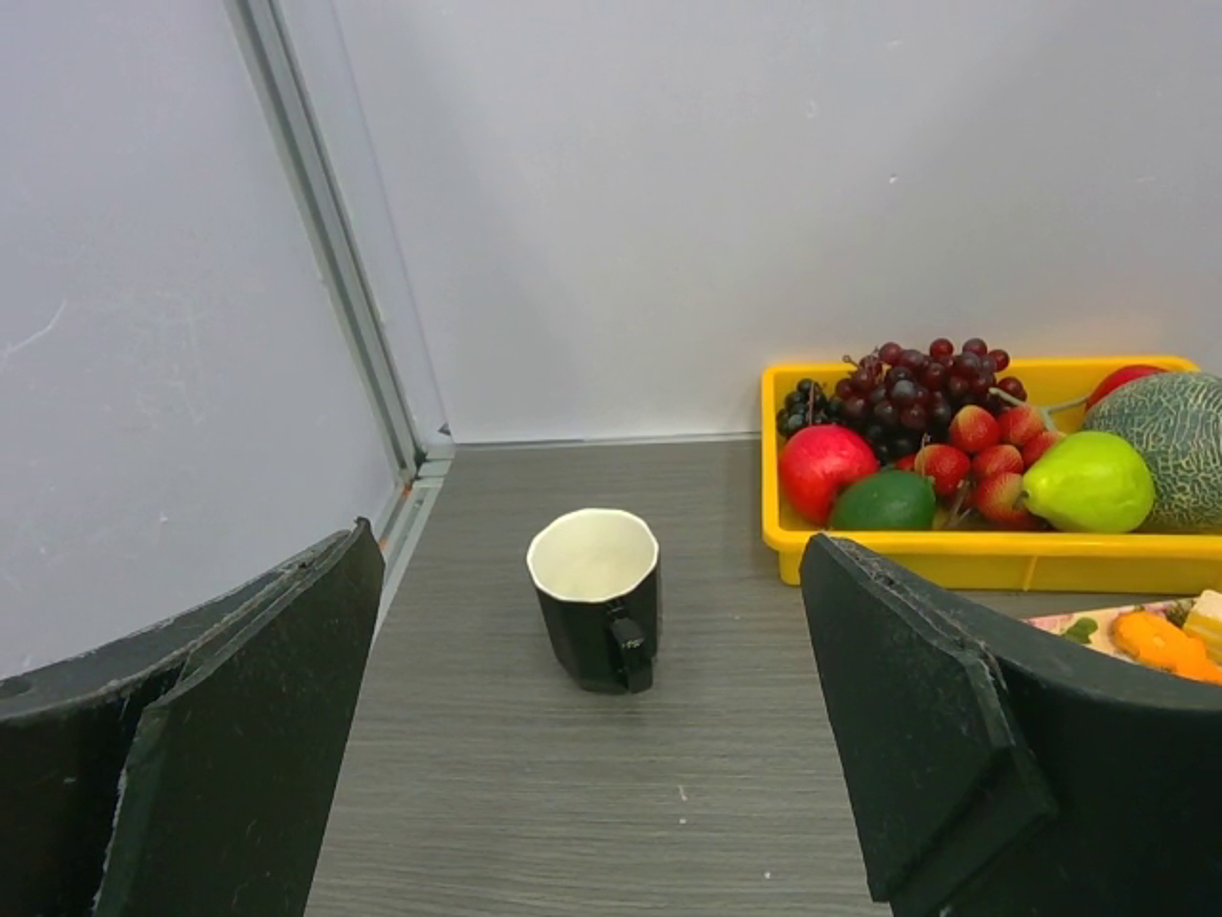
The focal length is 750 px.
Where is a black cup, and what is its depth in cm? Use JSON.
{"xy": [596, 564], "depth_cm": 51.4}
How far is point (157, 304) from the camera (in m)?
0.47
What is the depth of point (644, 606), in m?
0.46
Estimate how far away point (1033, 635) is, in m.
0.09
